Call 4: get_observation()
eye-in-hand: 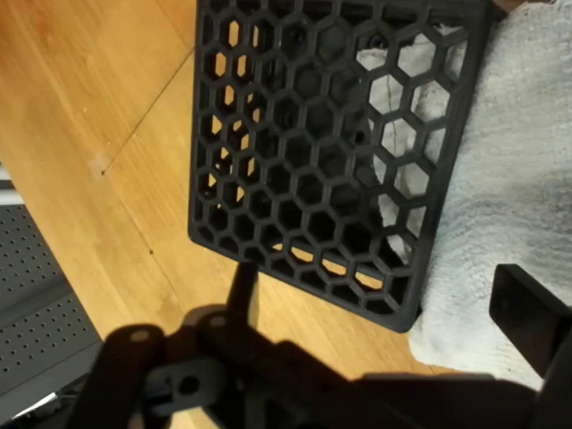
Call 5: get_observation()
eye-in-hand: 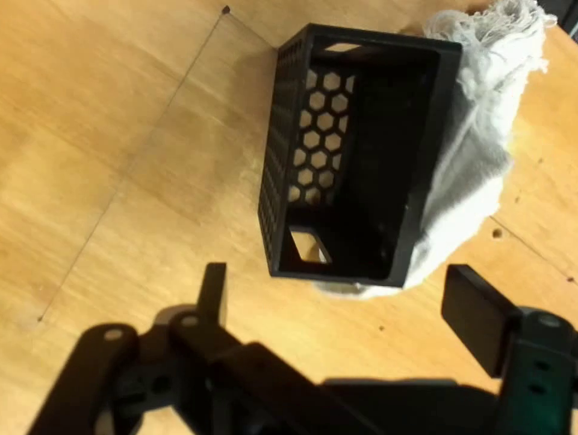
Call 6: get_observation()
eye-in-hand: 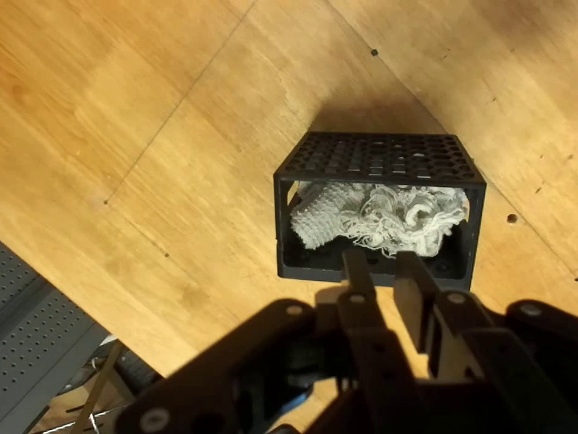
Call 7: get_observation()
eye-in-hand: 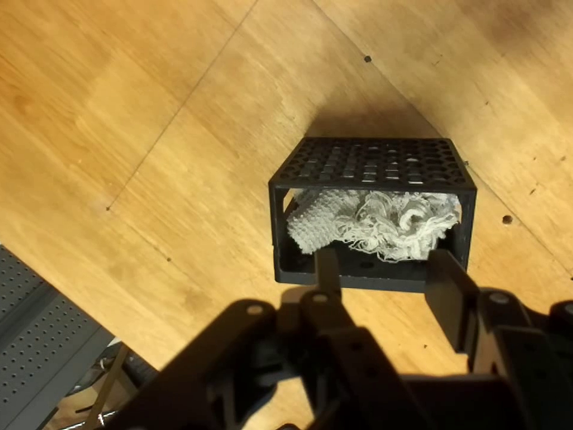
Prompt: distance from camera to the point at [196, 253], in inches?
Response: 19.5 inches

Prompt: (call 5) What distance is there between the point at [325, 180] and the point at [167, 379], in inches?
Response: 11.0 inches

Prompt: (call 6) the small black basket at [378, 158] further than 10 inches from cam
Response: yes

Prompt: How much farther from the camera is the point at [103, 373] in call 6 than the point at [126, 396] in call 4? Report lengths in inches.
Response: 62.4 inches

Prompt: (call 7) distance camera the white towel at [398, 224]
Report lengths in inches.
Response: 11.6 inches

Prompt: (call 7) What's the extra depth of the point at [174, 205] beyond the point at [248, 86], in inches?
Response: 2.7 inches

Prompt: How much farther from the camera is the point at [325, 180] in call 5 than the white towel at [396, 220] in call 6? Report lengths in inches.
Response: 2.8 inches

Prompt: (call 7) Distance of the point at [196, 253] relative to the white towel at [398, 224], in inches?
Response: 10.6 inches

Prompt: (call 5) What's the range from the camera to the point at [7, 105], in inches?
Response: 12.8 inches

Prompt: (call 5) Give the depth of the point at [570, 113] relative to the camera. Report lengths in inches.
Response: 15.2 inches

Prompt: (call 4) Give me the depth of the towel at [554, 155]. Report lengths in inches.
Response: 6.0 inches

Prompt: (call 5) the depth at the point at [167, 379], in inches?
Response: 4.4 inches

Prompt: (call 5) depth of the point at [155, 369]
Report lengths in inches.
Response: 4.3 inches

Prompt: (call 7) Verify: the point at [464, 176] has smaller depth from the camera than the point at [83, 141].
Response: yes

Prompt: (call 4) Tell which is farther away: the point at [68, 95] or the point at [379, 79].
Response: the point at [68, 95]

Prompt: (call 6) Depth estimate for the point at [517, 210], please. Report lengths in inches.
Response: 15.7 inches

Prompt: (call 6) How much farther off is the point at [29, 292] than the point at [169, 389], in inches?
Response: 40.4 inches

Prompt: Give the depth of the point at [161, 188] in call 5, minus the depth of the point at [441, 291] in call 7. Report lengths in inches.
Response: 8.2 inches

